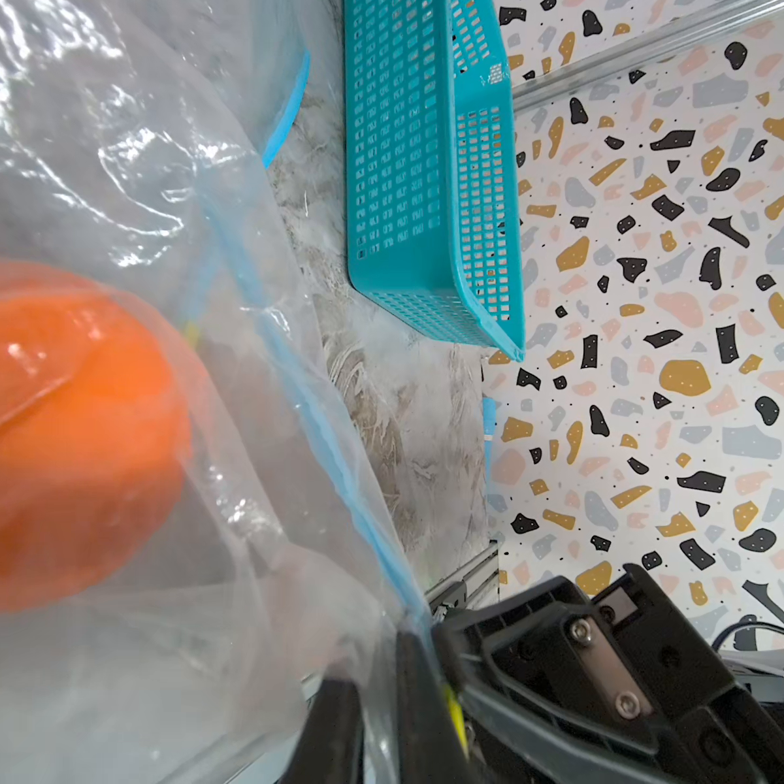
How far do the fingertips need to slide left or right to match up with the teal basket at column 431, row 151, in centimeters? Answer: Right 3.5 cm
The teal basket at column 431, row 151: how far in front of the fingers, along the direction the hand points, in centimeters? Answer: 28.9 cm
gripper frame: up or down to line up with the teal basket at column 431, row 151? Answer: Up
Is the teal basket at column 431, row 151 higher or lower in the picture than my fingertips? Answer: Higher
